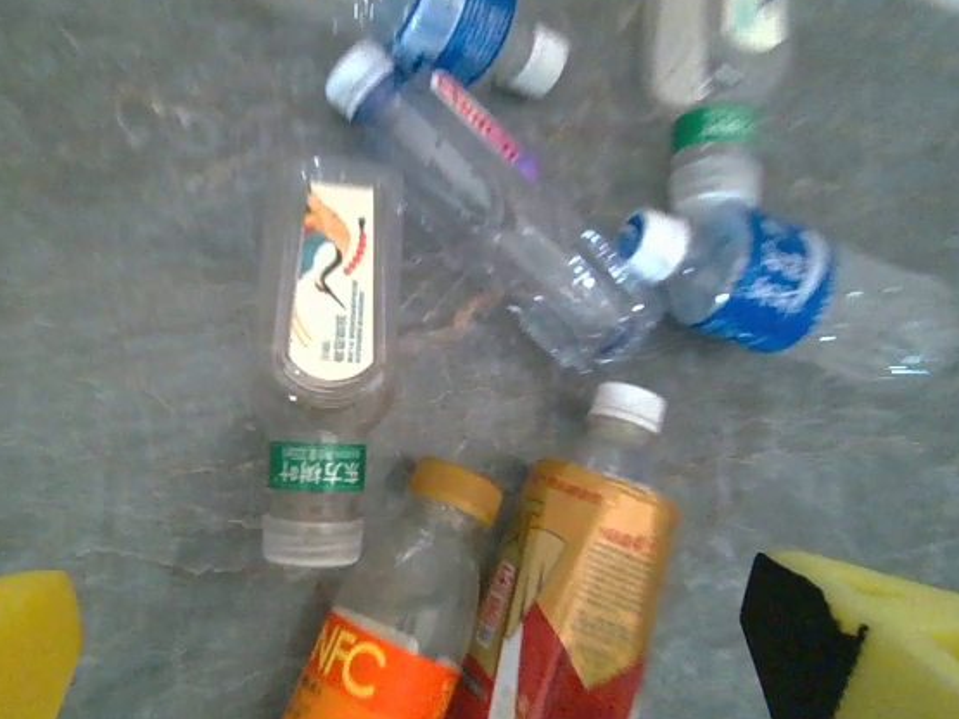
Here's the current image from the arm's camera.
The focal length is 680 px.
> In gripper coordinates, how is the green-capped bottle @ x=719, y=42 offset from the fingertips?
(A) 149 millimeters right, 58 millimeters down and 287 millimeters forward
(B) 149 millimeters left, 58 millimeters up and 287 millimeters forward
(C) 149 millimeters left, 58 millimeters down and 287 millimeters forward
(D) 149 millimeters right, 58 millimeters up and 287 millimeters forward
D
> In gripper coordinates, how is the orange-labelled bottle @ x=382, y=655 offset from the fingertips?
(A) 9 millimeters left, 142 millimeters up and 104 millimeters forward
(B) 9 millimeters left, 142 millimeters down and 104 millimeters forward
B
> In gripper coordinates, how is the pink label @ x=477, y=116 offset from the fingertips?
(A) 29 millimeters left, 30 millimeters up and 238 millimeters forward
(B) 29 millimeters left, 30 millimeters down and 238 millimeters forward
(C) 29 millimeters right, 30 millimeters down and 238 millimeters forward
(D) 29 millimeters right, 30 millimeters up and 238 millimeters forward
D
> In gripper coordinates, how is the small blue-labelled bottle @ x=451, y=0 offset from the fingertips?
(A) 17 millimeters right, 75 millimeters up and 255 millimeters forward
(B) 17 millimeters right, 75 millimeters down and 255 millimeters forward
A
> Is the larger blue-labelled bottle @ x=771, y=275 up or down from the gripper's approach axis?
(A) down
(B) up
A
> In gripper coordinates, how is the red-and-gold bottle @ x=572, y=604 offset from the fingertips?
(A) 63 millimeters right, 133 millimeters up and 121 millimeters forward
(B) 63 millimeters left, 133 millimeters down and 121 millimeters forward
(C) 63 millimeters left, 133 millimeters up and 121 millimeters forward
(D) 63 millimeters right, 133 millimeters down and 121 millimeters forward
D
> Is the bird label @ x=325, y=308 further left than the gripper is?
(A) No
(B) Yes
B
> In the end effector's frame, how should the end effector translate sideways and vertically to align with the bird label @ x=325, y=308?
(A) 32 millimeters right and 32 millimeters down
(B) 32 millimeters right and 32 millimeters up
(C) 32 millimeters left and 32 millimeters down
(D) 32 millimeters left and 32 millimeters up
C
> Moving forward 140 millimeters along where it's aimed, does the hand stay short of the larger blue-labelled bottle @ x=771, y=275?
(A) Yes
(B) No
A
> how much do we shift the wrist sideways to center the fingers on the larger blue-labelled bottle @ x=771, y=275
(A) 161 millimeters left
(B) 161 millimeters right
B
